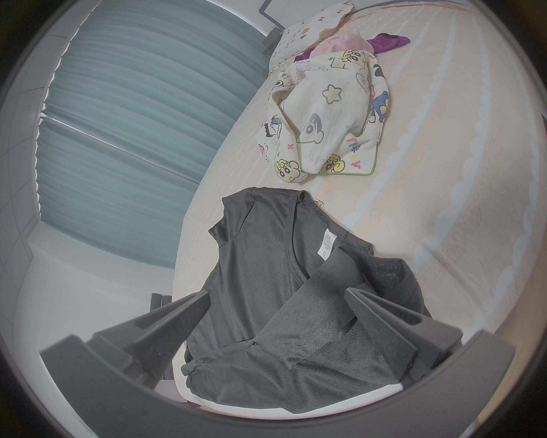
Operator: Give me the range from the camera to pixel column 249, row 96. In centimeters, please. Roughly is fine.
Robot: 120 cm
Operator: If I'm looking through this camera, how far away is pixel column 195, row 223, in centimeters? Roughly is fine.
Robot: 75 cm
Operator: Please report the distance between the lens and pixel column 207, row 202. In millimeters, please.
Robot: 687 mm
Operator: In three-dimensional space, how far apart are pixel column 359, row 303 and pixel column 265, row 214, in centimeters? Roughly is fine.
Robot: 20 cm
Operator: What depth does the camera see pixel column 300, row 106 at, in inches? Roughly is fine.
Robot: 6 in
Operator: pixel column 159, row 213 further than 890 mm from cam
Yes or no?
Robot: yes
